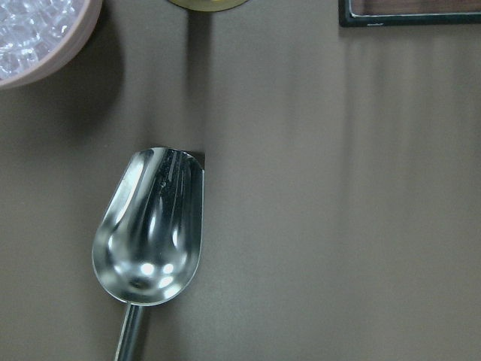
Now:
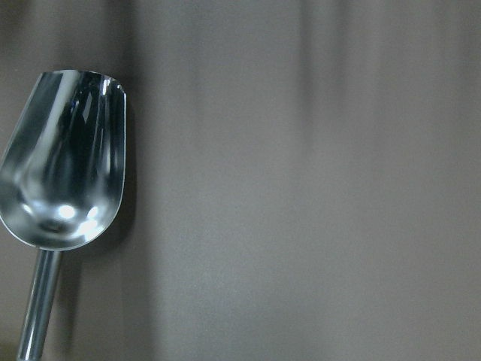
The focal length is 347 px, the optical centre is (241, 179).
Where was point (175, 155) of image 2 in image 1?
[236, 217]
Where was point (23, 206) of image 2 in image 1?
[114, 266]
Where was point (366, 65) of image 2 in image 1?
[395, 145]
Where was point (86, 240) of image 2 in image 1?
[166, 294]
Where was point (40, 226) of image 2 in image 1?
[127, 283]
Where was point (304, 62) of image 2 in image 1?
[345, 141]
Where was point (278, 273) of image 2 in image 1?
[320, 320]
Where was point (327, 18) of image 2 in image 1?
[364, 107]
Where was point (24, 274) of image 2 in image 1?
[97, 322]
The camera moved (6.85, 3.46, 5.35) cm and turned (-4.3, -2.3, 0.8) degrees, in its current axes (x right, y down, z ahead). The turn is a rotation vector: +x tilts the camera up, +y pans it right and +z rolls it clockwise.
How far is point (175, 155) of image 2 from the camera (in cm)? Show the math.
Match in image 1: (236, 217)
Lens distortion: small
Corrected for the turn = (236, 217) rotated by (4.3, 2.3, -0.8) degrees = (250, 191)
Shift in x = 250 − 175 = 75 px
Pixels from centre = 250 − 241 = 9 px
Depth = (focal length × move right − pixels from centre × move ahead) ÷ shift = (347 × 6.85 − 9 × 5.35) ÷ 75 = (2376.95 − 48.15) ÷ 75 = 2328.8 ÷ 75 = 31.1 cm
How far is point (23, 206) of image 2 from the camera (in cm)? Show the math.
Match in image 1: (114, 266)
Lens distortion: small
Corrected for the turn = (114, 266) rotated by (4.3, 2.3, -0.8) degrees = (132, 239)
Shift in x = 132 − 23 = 109 px
Pixels from centre = 132 − 241 = -109 px
Depth = (focal length × move right − pixels from centre × move ahead) ÷ shift = (347 × 6.85 − (-109) × 5.35) ÷ 109 = (2376.95 − (-583.15)) ÷ 109 = 2960.1 ÷ 109 = 27.2 cm
